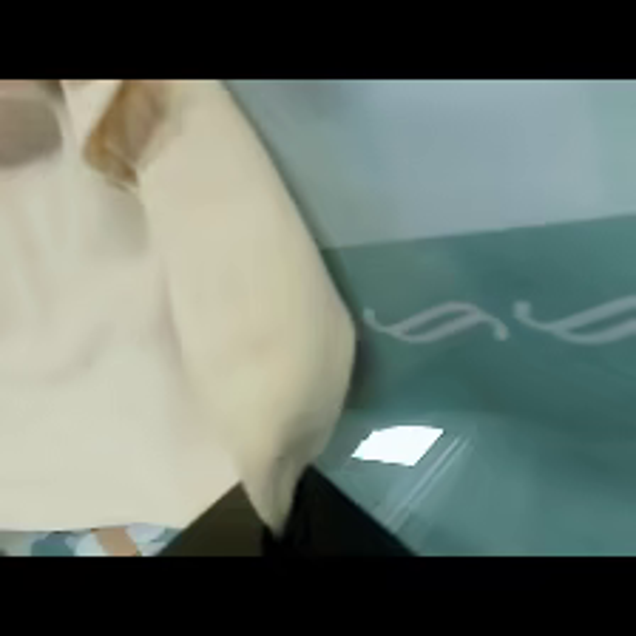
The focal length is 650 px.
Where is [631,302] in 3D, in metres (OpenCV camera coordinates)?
(0.068, -0.010, 0.126)

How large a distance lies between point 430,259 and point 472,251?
0.011 meters

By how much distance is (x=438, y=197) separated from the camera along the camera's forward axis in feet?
0.457

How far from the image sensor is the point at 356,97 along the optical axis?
0.139 m

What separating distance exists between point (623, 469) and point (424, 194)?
2.96 inches

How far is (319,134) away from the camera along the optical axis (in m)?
0.150

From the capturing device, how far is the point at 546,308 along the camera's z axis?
0.137 m

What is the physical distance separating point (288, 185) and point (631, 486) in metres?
0.106

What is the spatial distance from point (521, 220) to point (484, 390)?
44mm

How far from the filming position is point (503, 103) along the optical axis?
4.78 inches

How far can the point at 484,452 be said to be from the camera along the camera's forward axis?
0.166 meters

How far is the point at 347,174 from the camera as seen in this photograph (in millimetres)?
150

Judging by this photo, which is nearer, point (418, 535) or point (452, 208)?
point (452, 208)

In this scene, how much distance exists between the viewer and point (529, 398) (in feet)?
0.493

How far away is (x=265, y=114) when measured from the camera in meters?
0.156

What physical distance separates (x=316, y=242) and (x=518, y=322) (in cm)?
5.3

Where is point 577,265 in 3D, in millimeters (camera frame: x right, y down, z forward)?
(59, -17, 128)

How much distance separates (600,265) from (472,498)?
0.076m

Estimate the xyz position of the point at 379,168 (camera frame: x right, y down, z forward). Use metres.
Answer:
(0.023, -0.041, 0.145)
